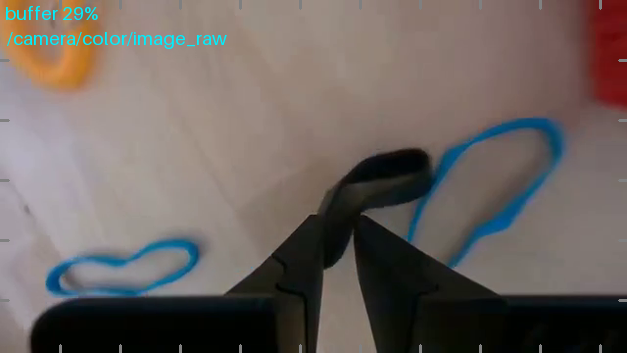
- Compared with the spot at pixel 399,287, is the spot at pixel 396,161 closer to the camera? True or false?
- False
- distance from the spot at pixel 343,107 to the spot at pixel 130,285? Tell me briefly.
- roughly 5.2 inches
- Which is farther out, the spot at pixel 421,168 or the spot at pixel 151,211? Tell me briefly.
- The spot at pixel 151,211 is further.
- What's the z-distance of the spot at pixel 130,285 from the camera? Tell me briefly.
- Roughly 6.0 inches from the viewpoint.
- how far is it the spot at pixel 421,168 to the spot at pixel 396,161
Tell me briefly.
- Estimated: 0.4 inches.
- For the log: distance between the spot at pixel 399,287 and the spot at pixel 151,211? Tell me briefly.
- That's roughly 4.8 inches.
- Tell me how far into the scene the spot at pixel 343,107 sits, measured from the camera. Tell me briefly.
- Its depth is about 5.0 inches.
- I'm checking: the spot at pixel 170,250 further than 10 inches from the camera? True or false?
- False
